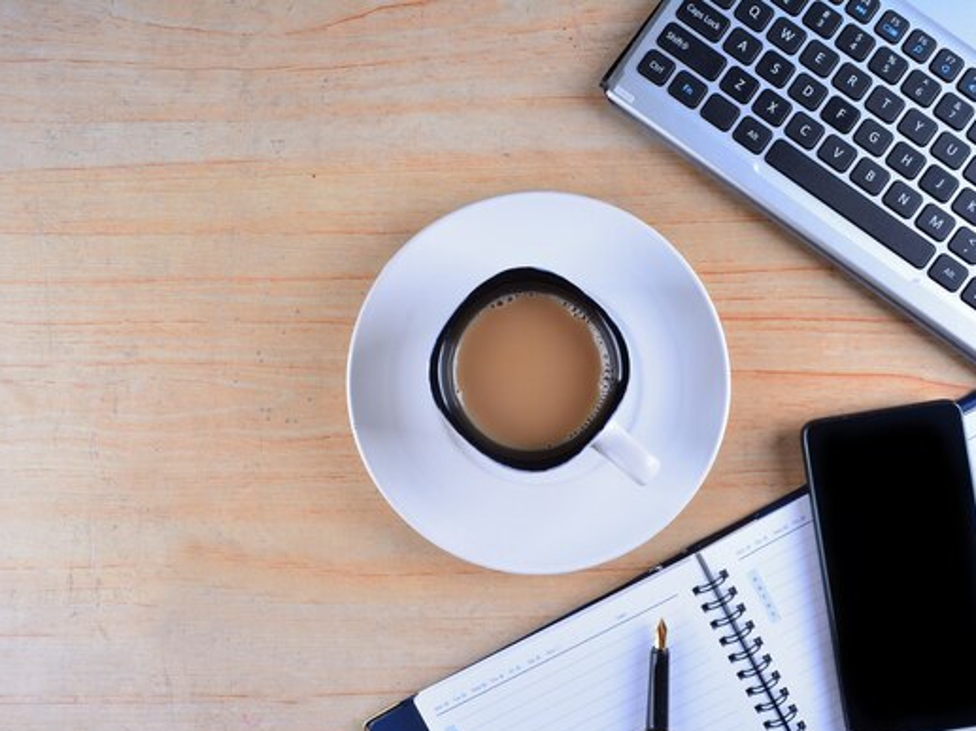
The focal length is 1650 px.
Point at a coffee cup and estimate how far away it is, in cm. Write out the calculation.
Location: (537, 374)
Opposite edges: (459, 305), (650, 480)
Apparent size = sqrt((650 - 459)**2 + (480 - 305)**2) = 259 px
Actual size ~ 11.4 cm
Depth = focal length * actual size / apparent size = 1650 * 11.4 / 259 = 72.6 cm
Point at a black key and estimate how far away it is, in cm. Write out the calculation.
Location: (850, 204)
Opposite edges: (771, 148), (927, 259)
Apparent size = sqrt((927 - 771)**2 + (259 - 148)**2) = 191 px
Actual size ~ 8.5 cm
Depth = focal length * actual size / apparent size = 1650 * 8.5 / 191 = 73.4 cm
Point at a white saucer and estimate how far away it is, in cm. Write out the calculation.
Location: (574, 488)
Opposite edges: (393, 507), (684, 261)
Apparent size = sqrt((684 - 393)**2 + (507 - 261)**2) = 381 px
Actual size ~ 16.8 cm
Depth = focal length * actual size / apparent size = 1650 * 16.8 / 381 = 72.8 cm
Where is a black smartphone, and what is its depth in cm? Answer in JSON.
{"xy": [905, 569], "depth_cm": 73.9}
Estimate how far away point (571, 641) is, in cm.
74.7
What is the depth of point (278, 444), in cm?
75.0
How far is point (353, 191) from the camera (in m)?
0.752
